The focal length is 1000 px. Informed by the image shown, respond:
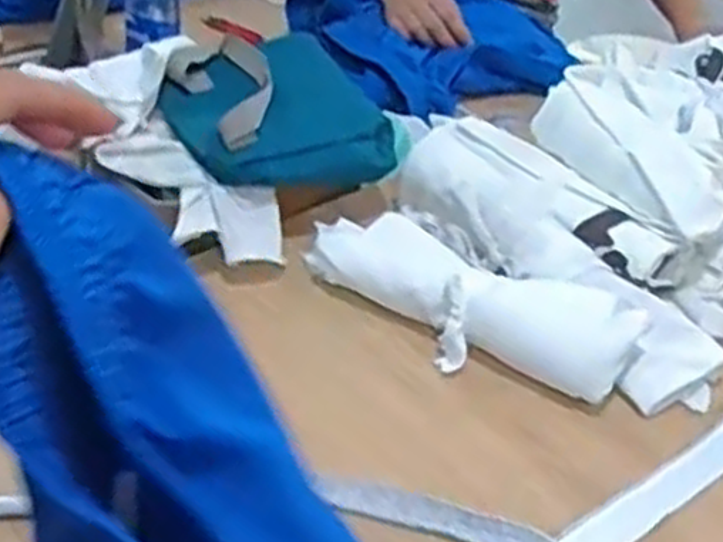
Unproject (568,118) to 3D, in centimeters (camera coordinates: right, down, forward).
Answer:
(18.9, -13.9, 92.0)

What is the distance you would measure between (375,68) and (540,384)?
18.48 inches

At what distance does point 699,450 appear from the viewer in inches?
29.43

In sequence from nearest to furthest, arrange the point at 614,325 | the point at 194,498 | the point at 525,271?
the point at 194,498
the point at 614,325
the point at 525,271

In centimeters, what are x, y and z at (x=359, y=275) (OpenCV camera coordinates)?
(-0.2, 0.3, 81.6)

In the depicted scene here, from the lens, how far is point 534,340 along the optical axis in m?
0.772

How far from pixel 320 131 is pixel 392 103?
0.871 feet

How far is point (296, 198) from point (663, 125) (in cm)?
33.5

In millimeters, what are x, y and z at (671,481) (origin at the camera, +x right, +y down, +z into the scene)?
(221, 150, 725)

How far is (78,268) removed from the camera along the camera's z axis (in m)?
0.326

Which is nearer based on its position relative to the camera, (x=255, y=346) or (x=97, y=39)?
(x=255, y=346)

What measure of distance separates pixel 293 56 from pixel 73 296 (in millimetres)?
657

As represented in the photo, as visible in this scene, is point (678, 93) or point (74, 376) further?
point (678, 93)

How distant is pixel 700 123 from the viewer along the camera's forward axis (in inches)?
36.00

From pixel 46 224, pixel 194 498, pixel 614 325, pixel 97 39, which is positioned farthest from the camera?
pixel 97 39

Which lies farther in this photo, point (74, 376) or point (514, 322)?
point (514, 322)

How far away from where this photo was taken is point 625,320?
2.511 ft

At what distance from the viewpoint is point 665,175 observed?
844mm

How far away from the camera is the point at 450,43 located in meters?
1.186

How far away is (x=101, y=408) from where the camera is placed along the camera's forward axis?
0.334 meters

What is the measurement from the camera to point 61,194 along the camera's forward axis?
0.326 m

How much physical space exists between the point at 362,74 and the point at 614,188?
34.8cm

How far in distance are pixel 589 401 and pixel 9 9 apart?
919 mm
